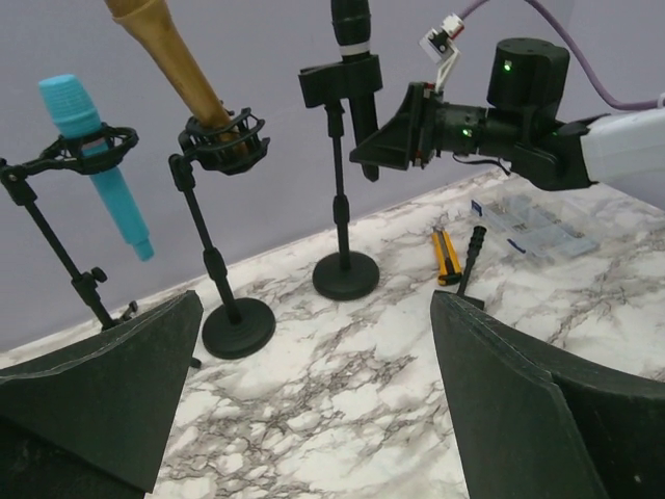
Q: how far are the fingertips from the gold microphone at (147, 20)? A rough figure will do.
Answer: 338 mm
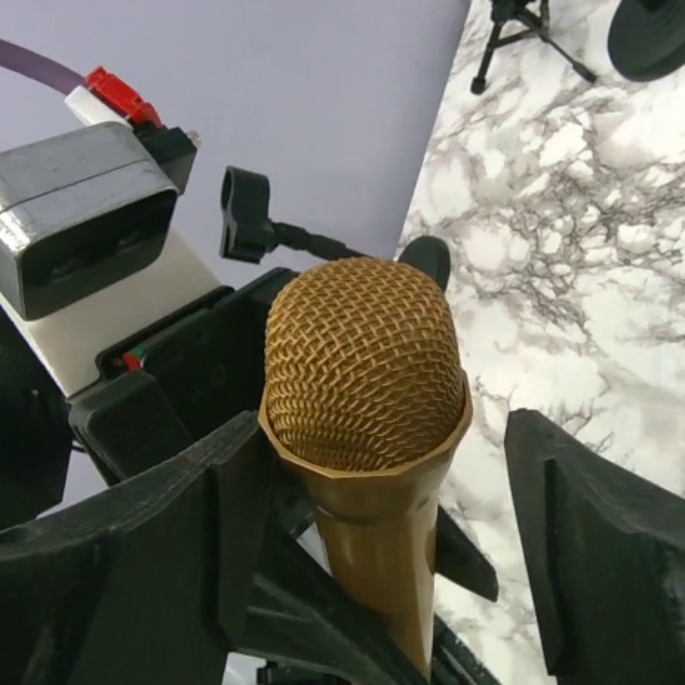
Q: how far are the fingertips from the microphone at (366, 411)? A rough figure will do.
Answer: 34 mm
